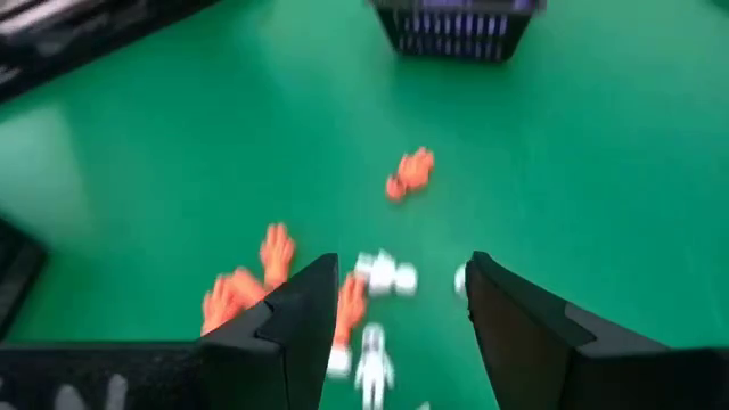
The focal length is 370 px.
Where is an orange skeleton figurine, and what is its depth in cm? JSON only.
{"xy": [416, 164], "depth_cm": 23.3}
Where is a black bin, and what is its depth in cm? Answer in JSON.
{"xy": [459, 29], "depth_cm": 24.5}
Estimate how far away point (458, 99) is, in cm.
25.9
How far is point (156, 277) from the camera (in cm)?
23.8
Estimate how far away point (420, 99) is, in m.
0.265
